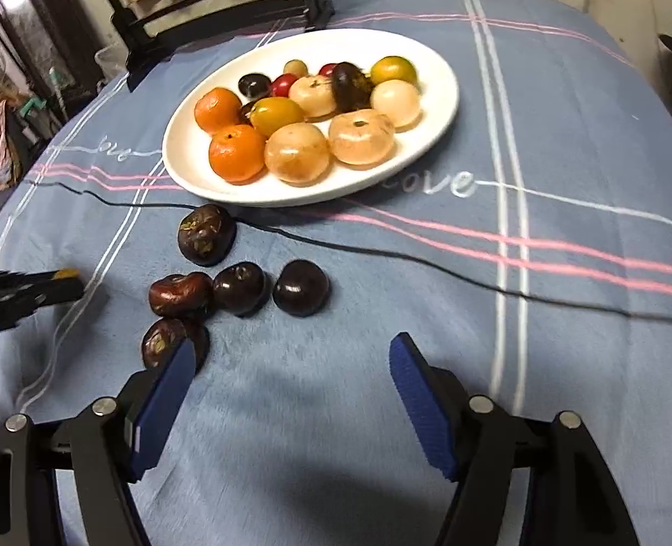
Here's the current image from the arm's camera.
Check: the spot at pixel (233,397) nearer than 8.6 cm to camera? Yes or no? No
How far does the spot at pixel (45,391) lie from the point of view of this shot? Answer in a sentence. The depth is 18.4 cm.
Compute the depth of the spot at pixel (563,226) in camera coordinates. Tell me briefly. 17.0 cm.
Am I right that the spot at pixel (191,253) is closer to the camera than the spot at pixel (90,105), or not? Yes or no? Yes
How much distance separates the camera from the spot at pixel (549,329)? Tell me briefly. 14.6 cm.
